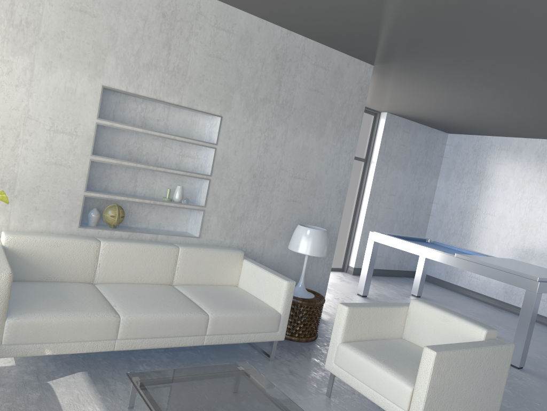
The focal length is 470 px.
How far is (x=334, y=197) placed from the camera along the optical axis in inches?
179

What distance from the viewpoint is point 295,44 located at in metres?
4.00

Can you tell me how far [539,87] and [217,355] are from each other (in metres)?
3.54

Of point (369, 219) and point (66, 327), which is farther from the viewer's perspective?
point (369, 219)

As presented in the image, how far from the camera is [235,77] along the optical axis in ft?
12.3

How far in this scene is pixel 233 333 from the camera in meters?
3.12

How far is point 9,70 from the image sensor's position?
2.89m

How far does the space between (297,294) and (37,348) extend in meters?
2.07

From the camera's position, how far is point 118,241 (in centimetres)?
323

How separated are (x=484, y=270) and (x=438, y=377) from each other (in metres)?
2.53

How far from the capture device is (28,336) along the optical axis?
2408 millimetres

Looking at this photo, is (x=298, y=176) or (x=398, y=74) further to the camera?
(x=398, y=74)

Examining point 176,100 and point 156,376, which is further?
point 176,100

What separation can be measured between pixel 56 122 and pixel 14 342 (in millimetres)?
1417

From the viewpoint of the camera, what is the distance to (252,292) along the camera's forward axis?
3646mm

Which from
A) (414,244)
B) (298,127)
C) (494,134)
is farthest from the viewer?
(494,134)

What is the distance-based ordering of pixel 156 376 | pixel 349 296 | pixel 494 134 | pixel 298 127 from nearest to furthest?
pixel 156 376 → pixel 298 127 → pixel 349 296 → pixel 494 134

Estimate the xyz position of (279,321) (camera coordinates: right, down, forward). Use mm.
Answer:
(43, 815, 3338)

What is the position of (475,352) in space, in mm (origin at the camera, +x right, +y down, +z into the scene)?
(1115, 811, 2620)

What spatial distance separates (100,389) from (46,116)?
67.7 inches

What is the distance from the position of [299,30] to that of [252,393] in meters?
2.82

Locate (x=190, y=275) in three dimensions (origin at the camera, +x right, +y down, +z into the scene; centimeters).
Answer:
(-62, 52, 355)

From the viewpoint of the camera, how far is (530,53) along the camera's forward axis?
3369 millimetres
